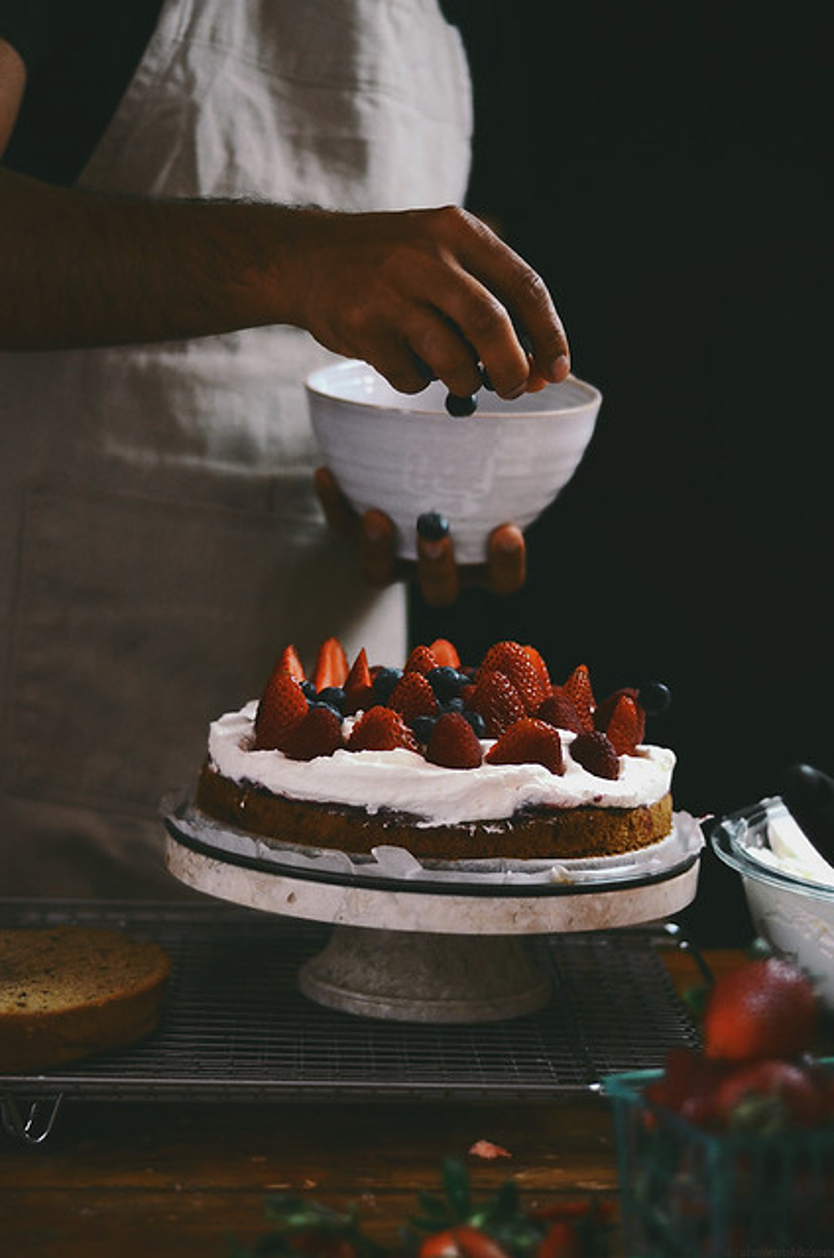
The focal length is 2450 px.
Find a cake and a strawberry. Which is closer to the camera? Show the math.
Cake: at (439, 757), depth ≈ 123.9 cm
Strawberry: at (760, 1013), depth ≈ 91.9 cm
Comparison: 91.9 < 123.9
Closer: strawberry
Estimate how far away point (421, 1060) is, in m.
1.195
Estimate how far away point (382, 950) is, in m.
1.260
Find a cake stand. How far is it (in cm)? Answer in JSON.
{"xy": [429, 914], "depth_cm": 117.4}
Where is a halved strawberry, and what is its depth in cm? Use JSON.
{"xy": [278, 710], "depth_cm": 128.2}
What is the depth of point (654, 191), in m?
1.832
